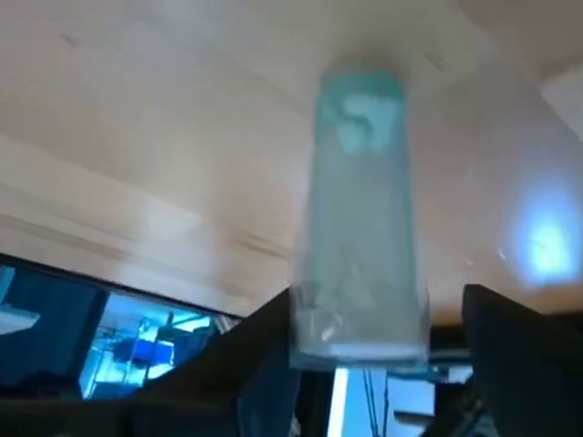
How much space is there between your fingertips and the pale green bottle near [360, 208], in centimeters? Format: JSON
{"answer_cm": 2.9}
